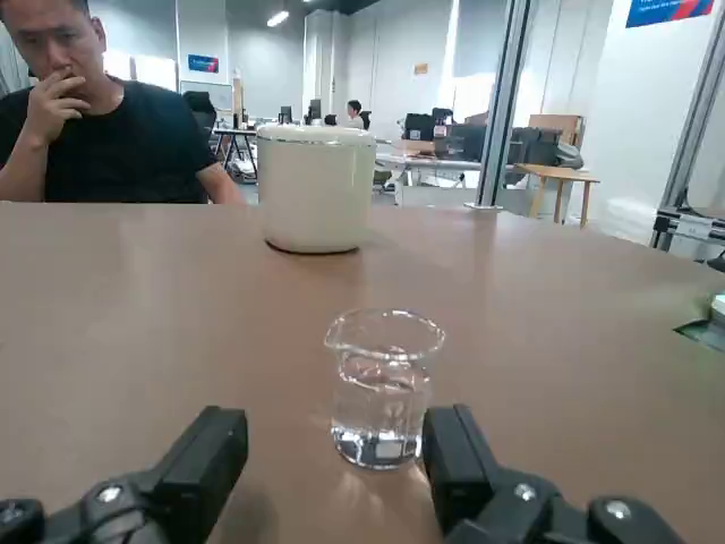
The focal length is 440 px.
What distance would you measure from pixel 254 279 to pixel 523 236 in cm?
45.7

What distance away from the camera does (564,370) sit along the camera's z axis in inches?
11.56

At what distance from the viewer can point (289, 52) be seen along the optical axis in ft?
19.52

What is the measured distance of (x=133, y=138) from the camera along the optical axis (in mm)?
1094

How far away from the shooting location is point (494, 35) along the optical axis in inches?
192.16

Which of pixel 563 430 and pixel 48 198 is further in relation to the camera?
pixel 48 198

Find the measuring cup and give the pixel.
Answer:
(384, 388)

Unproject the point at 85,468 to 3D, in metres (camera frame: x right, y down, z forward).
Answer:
(-0.117, 0.080, 0.181)

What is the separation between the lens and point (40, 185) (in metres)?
1.01

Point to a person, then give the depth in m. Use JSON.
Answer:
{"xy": [101, 125], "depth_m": 1.059}

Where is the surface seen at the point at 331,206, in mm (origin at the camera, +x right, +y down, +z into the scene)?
(-38, -77, 486)

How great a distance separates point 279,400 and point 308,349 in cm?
6.0

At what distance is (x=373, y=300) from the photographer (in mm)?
385

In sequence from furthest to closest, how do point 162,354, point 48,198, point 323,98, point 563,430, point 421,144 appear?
point 323,98 > point 421,144 > point 48,198 > point 162,354 > point 563,430

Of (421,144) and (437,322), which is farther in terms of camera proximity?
(421,144)

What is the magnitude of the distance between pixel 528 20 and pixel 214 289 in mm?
825

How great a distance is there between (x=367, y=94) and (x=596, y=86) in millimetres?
3268

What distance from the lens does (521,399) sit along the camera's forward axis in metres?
0.26

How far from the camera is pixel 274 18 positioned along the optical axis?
579.8 centimetres
